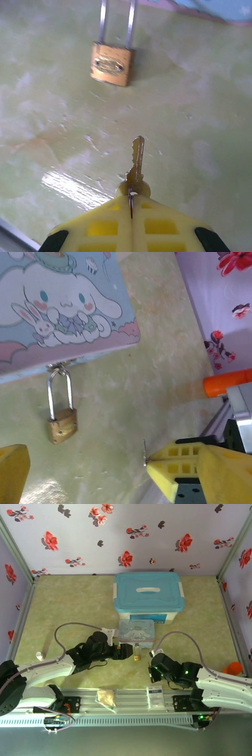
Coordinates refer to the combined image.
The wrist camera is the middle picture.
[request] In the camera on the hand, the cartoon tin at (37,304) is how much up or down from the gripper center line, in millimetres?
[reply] up: 48mm
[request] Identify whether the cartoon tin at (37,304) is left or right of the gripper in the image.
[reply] left
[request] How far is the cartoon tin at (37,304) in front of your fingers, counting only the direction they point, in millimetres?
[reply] 73mm
